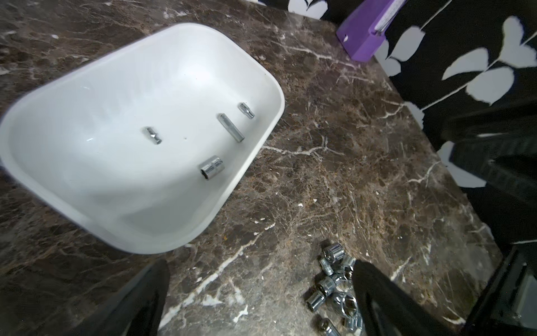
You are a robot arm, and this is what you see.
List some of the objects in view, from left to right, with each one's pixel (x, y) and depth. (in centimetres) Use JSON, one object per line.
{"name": "white plastic tray", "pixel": [141, 145], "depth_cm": 21.2}
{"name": "silver metal socket", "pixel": [214, 165], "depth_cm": 23.5}
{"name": "silver metal socket", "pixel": [223, 119], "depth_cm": 26.3}
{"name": "silver metal socket", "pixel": [317, 298], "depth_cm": 22.2}
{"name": "silver metal socket", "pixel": [326, 266], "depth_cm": 24.5}
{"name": "silver metal socket", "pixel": [327, 286], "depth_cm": 22.8}
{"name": "silver metal socket", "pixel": [333, 253], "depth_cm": 25.5}
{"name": "silver metal socket", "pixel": [338, 278], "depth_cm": 24.1}
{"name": "silver metal socket", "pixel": [345, 304], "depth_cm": 22.9}
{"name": "silver metal socket", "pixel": [345, 268], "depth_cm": 25.3}
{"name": "purple object", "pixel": [358, 35], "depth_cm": 50.0}

